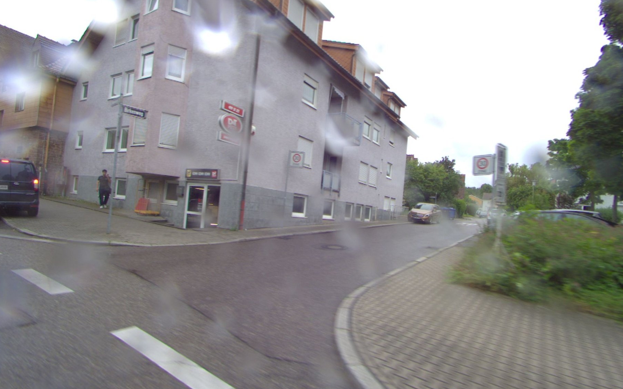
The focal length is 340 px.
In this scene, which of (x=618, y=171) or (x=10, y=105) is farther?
(x=10, y=105)

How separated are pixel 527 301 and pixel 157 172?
13.4 meters

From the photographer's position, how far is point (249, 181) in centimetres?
1290

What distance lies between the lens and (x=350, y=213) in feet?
66.6

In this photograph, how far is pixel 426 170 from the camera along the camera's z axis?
40855mm

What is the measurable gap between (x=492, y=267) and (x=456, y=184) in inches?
1484

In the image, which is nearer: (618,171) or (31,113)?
(618,171)

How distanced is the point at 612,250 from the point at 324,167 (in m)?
14.0

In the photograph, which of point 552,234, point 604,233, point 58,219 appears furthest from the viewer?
point 58,219

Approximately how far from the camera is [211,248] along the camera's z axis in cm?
929

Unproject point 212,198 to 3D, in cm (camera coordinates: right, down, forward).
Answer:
(-573, 23, 1973)

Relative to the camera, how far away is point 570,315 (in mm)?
5461

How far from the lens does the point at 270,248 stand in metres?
9.74

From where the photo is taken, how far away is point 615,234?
8.34 m

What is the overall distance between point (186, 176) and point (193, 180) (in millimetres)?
371

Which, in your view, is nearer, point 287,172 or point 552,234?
point 552,234

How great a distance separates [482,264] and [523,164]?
70.6 metres

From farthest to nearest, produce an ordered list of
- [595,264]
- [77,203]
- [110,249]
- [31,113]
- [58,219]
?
[31,113]
[77,203]
[58,219]
[110,249]
[595,264]

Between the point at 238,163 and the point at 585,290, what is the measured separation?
34.5 ft

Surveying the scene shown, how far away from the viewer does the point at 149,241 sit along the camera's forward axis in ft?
30.0

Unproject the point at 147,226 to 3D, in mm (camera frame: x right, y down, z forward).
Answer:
(-5682, 1063, 11760)

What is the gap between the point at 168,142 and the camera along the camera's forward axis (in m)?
14.3

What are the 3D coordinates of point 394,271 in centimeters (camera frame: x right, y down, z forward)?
(190, 170, 765)
